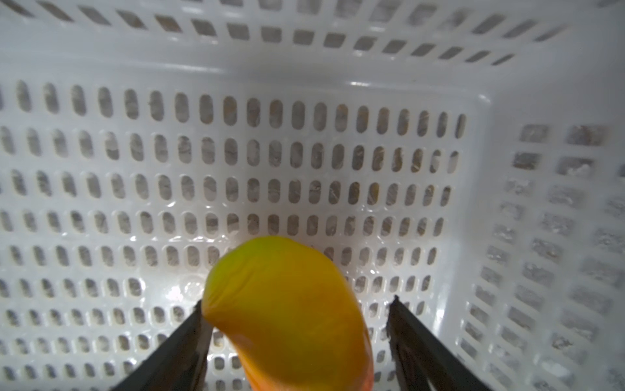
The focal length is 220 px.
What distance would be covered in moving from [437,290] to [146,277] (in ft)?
0.502

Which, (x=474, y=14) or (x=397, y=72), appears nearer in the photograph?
(x=474, y=14)

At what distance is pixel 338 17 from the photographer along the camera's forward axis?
6.3 centimetres

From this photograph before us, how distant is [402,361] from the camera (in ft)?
0.278

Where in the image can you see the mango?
(270, 271)

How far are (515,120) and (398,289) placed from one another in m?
0.091

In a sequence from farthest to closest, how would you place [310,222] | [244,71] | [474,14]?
[310,222], [244,71], [474,14]

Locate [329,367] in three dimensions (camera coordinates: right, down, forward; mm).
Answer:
(10, 56, 73)

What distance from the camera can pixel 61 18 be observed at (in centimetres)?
6.6

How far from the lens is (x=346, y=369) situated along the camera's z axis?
7.4cm

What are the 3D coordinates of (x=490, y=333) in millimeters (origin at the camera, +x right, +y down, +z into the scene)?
(91, 65, 105)

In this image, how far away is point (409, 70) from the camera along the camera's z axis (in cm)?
8.8

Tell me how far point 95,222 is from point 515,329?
19.1 cm

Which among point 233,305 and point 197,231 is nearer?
point 233,305

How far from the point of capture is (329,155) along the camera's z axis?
99 millimetres

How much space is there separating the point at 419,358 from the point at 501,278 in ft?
0.196

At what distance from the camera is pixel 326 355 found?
2.88 inches

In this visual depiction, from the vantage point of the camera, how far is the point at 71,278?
0.103 metres
